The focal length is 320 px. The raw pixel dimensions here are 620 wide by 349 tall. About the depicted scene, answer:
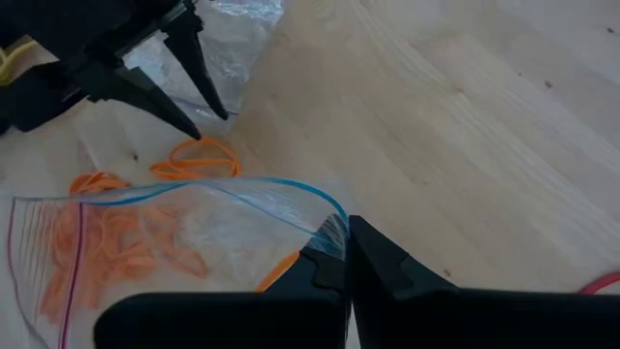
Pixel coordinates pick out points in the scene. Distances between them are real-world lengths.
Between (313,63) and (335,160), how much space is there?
0.101 m

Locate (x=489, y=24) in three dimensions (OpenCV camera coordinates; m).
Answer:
(0.162, -0.137, 0.280)

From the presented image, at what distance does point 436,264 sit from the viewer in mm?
230

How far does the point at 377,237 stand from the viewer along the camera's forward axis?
8.3 cm

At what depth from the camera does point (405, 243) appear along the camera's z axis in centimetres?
23.8

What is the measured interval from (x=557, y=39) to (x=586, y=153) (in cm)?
10.5

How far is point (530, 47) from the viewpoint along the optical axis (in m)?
0.267

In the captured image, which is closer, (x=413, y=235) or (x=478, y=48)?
(x=413, y=235)

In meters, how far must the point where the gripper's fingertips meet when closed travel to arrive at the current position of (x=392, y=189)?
0.152

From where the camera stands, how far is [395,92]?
27.5 cm

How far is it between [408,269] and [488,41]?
11.32 inches

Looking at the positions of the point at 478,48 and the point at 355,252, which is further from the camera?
the point at 478,48

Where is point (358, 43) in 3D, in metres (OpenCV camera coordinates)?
(0.045, -0.126, 0.296)

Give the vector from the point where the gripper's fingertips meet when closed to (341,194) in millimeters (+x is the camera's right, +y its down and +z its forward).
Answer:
(14, -4, 147)

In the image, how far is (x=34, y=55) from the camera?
1.179 ft

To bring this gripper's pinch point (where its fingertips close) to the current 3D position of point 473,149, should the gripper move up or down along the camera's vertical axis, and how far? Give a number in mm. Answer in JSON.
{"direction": "up", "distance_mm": 40}

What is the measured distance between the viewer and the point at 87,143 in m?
0.313

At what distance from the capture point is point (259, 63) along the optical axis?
30.7cm

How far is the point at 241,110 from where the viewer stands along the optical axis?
29.5 centimetres

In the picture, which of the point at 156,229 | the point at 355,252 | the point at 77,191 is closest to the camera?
the point at 355,252

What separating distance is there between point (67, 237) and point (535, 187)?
40.1 cm

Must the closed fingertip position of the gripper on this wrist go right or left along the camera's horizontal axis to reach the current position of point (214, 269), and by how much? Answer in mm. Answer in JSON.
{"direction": "left", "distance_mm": 90}

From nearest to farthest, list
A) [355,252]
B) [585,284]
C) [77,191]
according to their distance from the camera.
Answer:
[355,252] → [585,284] → [77,191]

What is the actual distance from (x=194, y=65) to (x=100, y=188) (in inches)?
6.34

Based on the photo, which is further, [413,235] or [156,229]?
[156,229]

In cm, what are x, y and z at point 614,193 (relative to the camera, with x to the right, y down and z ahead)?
(22.1, 1.3, 22.5)

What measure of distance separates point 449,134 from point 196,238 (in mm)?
230
